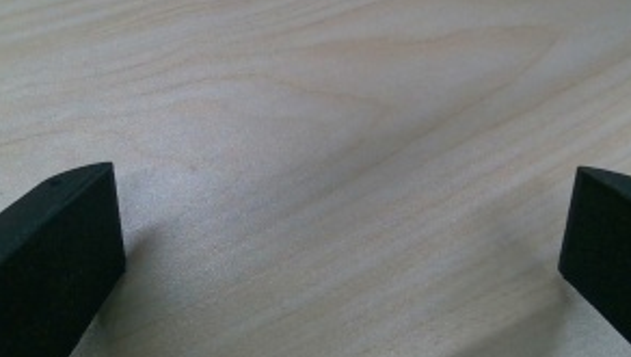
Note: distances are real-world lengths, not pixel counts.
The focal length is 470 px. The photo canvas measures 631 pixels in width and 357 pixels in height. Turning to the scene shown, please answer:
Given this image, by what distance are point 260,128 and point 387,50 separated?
61 mm

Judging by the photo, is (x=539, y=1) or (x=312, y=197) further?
(x=539, y=1)

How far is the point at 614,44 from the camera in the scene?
0.641ft

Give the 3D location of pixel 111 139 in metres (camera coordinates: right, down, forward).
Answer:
(-0.070, -0.013, 0.158)

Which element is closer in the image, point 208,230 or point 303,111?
point 208,230

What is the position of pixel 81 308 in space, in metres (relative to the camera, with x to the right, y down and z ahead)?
(-0.044, 0.024, 0.088)

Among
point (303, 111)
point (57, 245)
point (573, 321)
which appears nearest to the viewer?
point (57, 245)

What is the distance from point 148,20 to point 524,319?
0.170 m

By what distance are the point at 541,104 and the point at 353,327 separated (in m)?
0.111

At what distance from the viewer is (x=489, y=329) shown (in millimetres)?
140

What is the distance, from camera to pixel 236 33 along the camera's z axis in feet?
0.599

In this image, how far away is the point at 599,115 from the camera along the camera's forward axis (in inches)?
7.02

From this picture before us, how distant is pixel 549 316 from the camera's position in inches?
5.64

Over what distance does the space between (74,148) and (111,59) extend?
39mm

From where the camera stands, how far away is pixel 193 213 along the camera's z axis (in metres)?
0.149

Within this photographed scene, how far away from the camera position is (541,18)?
0.198 m

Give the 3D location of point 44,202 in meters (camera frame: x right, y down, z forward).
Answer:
(-0.048, 0.004, 0.081)

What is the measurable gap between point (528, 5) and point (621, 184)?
136 mm

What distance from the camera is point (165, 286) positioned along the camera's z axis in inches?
5.46

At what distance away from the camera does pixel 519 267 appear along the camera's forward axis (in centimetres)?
15.0

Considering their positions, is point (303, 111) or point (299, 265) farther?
point (303, 111)

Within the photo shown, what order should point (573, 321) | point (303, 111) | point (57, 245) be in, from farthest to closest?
point (303, 111)
point (573, 321)
point (57, 245)

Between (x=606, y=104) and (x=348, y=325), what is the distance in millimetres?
131
